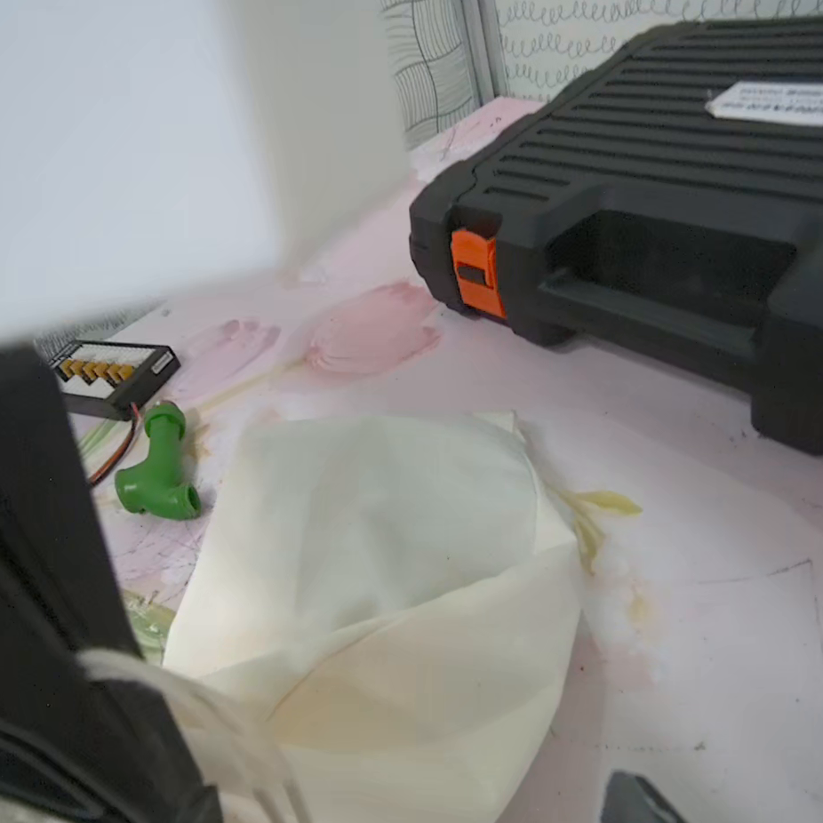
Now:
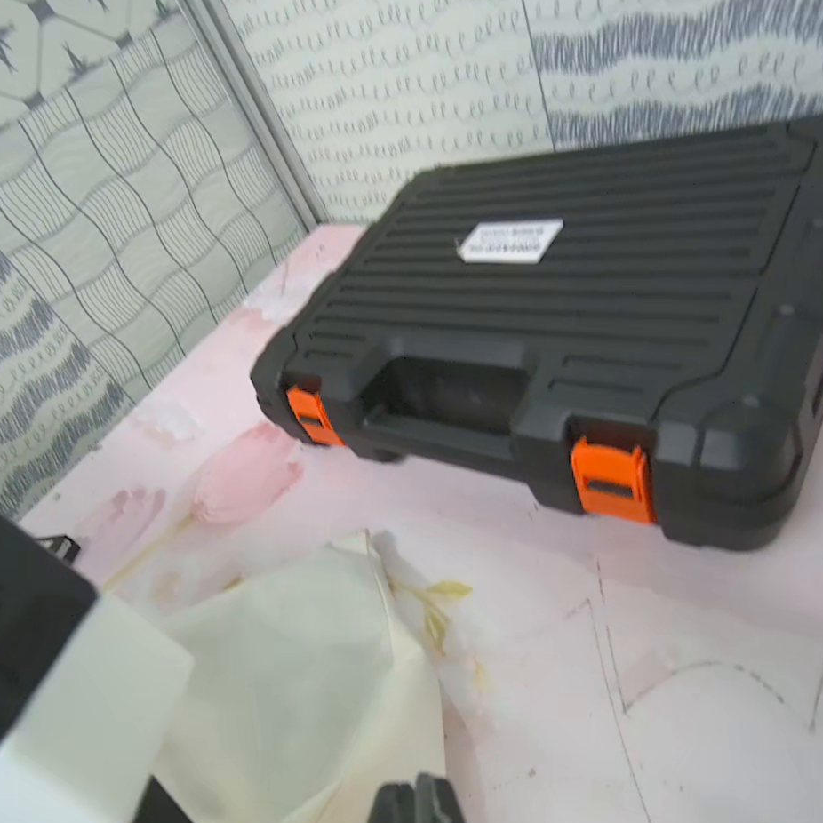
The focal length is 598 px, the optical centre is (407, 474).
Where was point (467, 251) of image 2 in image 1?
[720, 107]
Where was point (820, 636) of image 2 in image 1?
out of view
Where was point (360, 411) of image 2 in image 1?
[542, 267]
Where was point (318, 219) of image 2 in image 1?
[497, 91]
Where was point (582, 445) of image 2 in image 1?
out of view
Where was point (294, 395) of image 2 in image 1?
[461, 236]
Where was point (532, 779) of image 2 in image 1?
[700, 755]
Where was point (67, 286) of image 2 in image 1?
hidden
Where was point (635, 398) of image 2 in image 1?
out of view
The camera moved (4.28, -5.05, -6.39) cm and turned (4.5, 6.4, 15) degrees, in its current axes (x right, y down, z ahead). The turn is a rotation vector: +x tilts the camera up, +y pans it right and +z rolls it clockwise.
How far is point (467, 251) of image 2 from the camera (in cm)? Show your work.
Same point in image 1: (720, 107)
Lens distortion: small, but non-square pixels can throw off triangulation
Estimated depth ≈ 43.5 cm
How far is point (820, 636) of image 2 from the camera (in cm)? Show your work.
Same point in image 1: out of view, so can't triangulate
Estimated depth ≈ 26.5 cm
